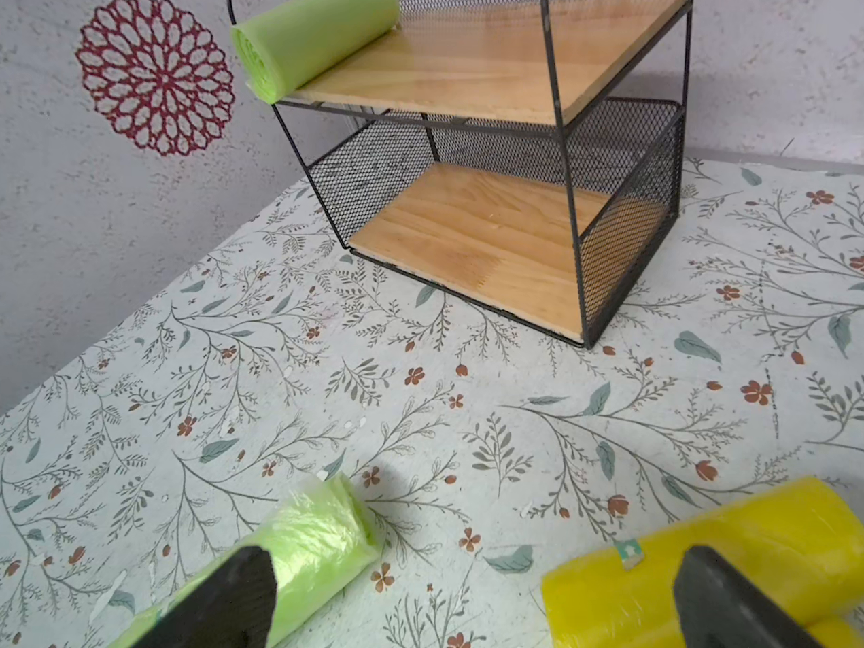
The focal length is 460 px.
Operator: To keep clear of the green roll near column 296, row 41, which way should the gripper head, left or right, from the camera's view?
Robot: Right
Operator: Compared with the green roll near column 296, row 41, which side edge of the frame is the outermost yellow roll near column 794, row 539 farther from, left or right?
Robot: Left
